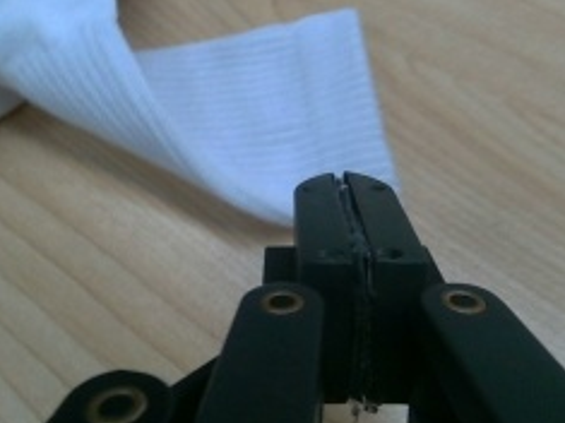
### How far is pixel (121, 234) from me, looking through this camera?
Pixel (121, 234) sits about 149 mm away.

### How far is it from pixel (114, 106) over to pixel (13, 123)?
Estimated: 53 mm.

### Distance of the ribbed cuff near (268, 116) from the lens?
151 mm or so.

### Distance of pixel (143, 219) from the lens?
About 149 mm.

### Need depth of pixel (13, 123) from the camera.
Looks like 170 mm.

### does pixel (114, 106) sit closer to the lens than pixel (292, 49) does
yes

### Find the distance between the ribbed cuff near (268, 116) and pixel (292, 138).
Around 12 mm.

